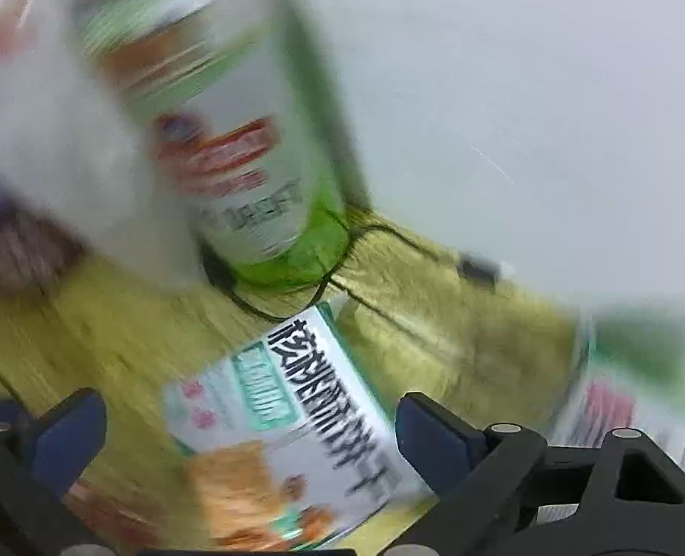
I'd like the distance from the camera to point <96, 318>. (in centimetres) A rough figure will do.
27 centimeters
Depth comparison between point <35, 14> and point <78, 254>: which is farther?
Point <78, 254>
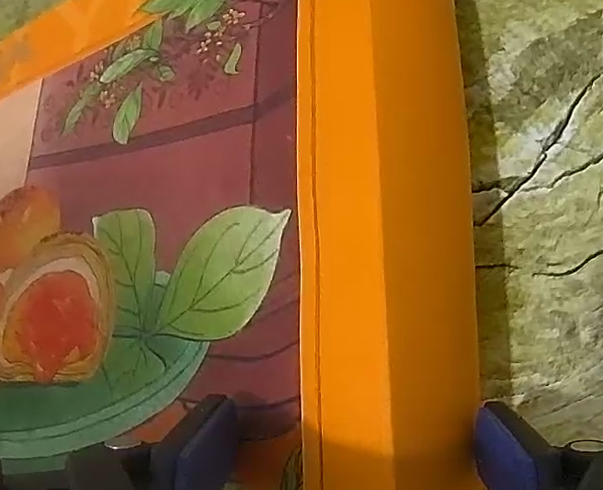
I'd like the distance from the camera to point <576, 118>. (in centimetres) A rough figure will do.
21 centimeters
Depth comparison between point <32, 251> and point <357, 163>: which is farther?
Point <32, 251>
